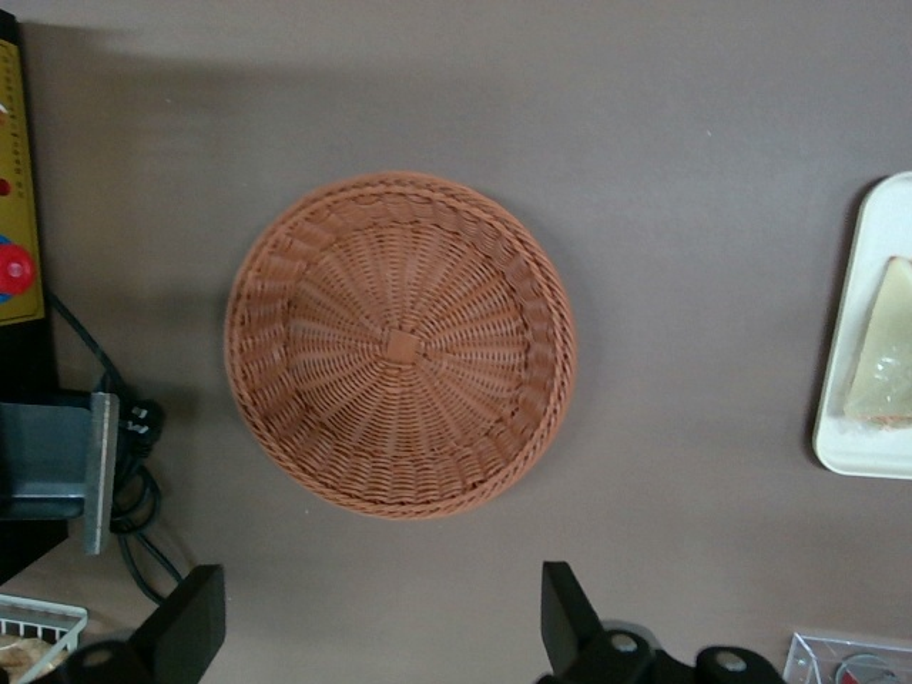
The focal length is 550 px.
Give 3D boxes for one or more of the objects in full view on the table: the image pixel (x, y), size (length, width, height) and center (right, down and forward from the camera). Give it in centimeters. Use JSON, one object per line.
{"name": "brown wicker basket", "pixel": [401, 345], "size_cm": [28.4, 28.0, 5.6], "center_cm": [-4.5, 0.7, 48.3]}

